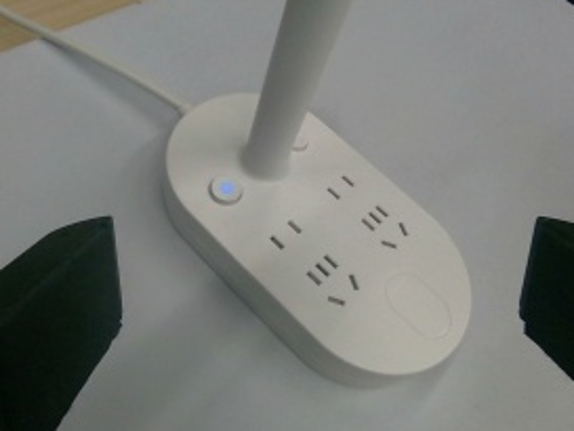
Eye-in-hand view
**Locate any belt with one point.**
I'd need a view that shows the belt, and this one doesn't.

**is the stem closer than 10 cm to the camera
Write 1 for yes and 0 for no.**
0

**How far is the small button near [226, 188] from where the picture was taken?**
I'd say 22 cm.

